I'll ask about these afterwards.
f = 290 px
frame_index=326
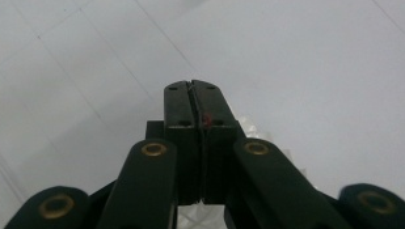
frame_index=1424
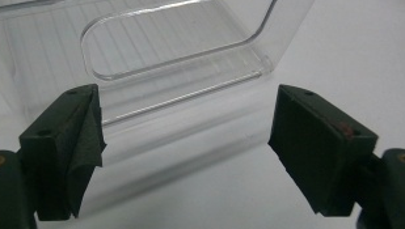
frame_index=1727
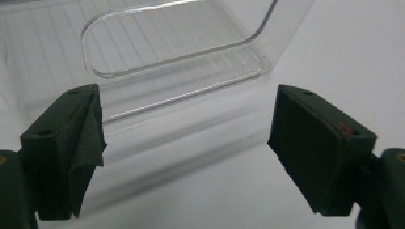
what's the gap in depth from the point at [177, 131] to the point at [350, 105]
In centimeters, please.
4.0
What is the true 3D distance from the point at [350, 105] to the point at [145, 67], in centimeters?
13.7
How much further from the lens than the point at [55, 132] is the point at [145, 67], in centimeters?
10.6
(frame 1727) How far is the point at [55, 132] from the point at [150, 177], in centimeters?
7.6
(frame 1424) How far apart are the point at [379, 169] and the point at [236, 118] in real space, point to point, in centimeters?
10.0
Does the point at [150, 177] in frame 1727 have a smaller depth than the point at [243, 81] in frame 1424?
yep
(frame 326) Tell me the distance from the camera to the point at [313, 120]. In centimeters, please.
17.7
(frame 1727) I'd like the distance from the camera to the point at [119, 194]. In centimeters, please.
13.2
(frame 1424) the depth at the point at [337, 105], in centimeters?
19.2
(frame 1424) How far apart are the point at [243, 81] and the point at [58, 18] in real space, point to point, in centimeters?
12.4
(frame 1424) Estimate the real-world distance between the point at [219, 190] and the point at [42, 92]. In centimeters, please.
9.4
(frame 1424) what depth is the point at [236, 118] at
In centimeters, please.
17.1
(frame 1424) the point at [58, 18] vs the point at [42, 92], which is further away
point at [42, 92]
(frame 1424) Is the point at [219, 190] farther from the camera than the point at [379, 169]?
yep
